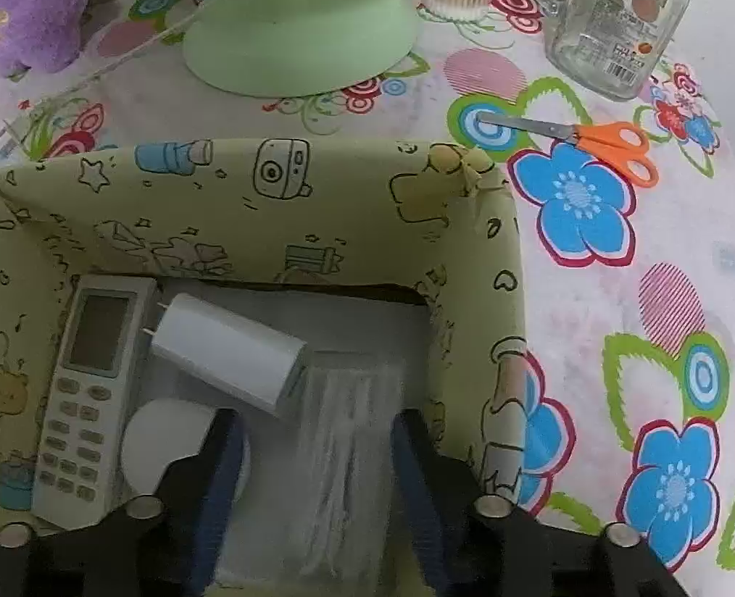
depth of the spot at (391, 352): 8 in
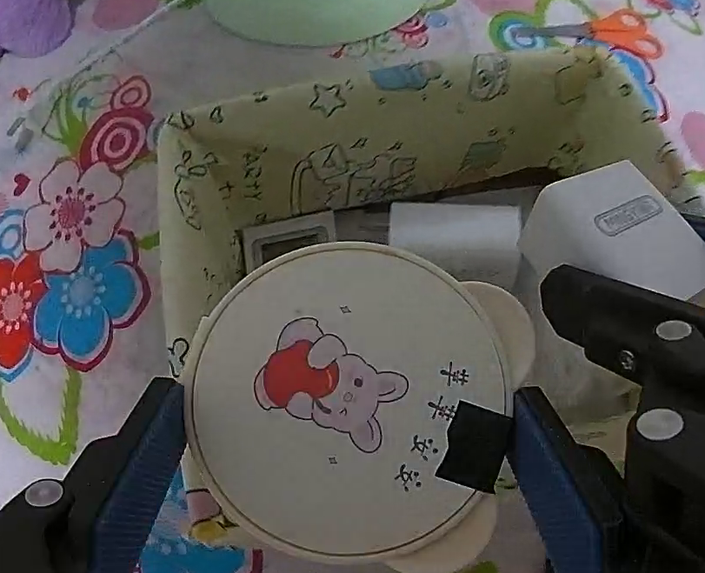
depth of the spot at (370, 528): 4 in
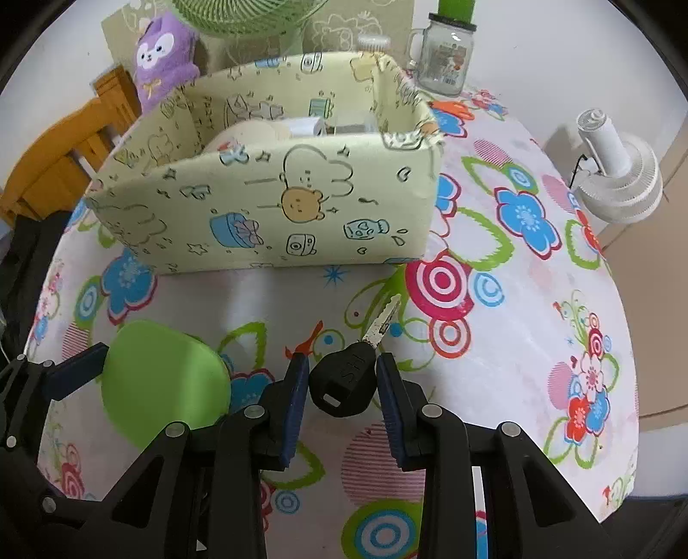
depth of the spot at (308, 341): 6 in
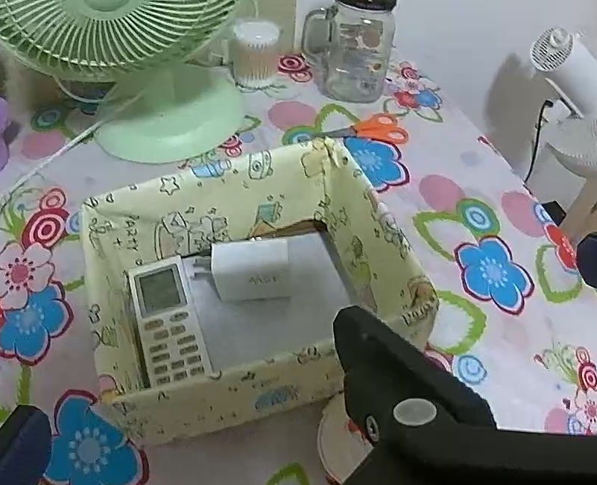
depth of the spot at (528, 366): 14 in
